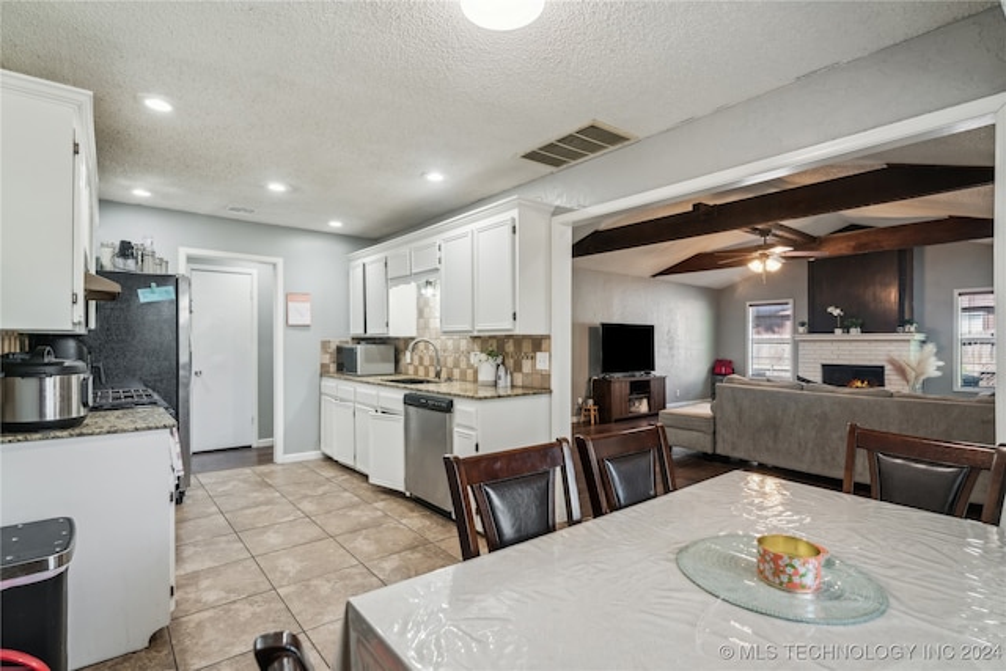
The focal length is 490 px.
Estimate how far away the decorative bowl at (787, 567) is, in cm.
101.4
